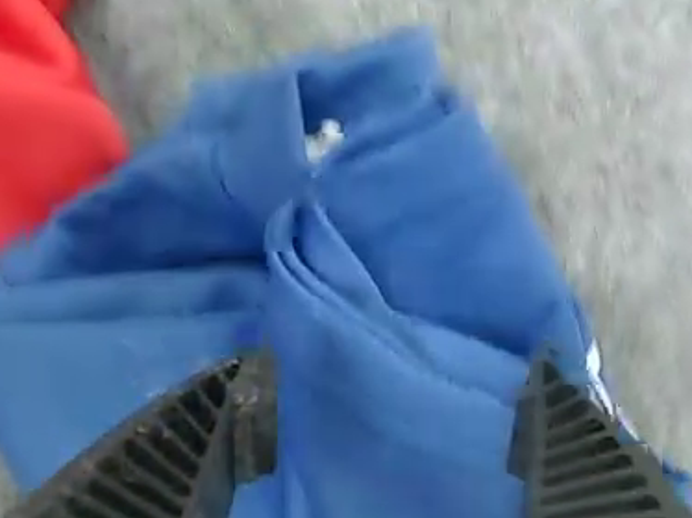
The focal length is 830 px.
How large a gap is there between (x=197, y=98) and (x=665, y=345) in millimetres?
138

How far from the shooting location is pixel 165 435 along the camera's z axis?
4.25 inches

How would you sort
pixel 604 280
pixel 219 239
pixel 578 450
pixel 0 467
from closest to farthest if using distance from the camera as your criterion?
pixel 578 450 < pixel 219 239 < pixel 0 467 < pixel 604 280

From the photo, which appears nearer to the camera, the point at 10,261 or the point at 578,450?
the point at 578,450

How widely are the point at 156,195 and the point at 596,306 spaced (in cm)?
11.9

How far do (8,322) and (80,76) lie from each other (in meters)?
0.051

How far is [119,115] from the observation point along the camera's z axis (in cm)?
19.0

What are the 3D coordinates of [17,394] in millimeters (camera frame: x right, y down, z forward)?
(-61, 25, 156)

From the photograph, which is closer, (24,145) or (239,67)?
(24,145)

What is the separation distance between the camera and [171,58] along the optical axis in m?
0.192

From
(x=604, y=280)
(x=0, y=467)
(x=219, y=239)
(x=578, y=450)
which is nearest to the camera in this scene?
(x=578, y=450)

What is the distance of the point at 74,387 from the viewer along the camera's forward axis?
0.513 feet

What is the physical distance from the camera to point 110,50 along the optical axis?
18.9cm

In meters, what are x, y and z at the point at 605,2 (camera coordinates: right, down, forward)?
(0.067, -0.066, 0.213)

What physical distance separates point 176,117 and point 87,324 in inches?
2.29

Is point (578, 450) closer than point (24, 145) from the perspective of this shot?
Yes

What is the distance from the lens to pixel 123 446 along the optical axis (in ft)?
0.342

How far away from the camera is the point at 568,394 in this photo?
12.1 centimetres

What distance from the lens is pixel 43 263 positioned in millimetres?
166

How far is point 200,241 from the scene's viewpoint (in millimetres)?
165

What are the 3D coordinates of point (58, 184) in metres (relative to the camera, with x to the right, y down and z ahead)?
(-0.059, -0.015, 0.171)

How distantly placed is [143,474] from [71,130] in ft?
0.301

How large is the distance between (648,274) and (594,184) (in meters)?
0.029
